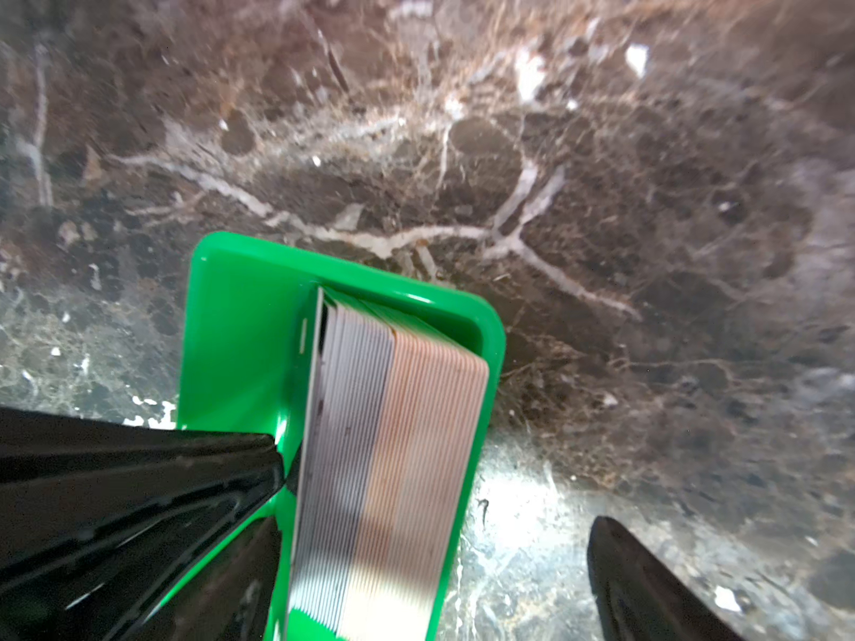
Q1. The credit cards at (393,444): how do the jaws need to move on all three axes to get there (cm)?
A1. left: 0.9, then up: 2.2, then forward: 0.9

